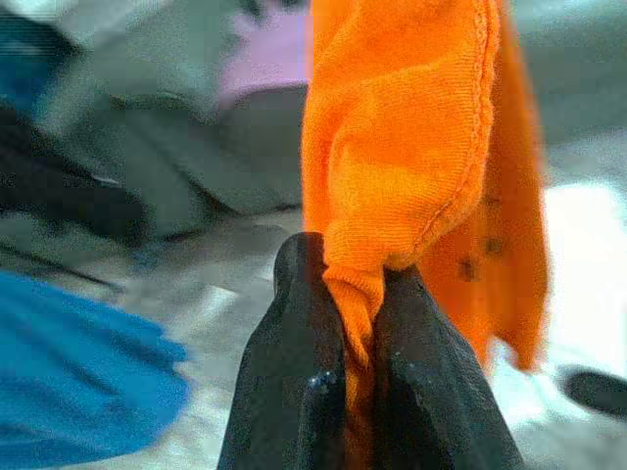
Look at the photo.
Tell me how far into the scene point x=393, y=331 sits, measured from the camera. About 6.2 centimetres.
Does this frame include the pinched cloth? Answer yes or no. Yes.
